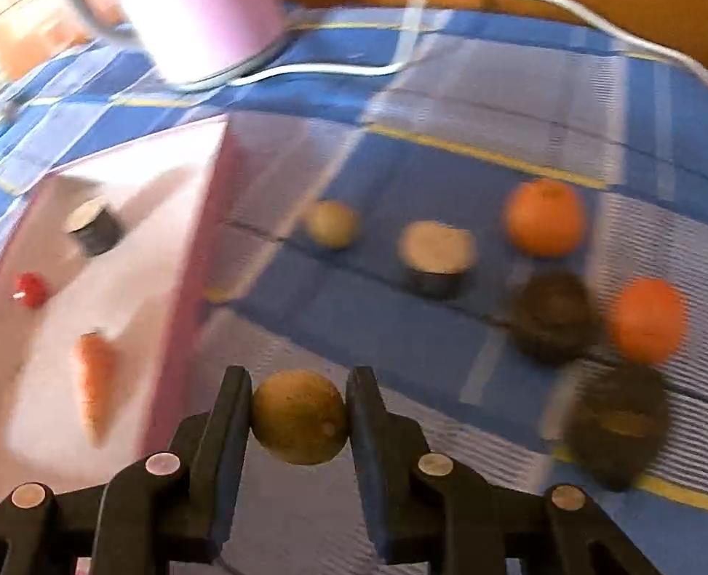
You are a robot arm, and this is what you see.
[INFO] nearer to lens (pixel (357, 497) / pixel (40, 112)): Pixel (357, 497)
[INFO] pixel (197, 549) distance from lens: 61 mm
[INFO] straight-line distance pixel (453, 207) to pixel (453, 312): 67 mm
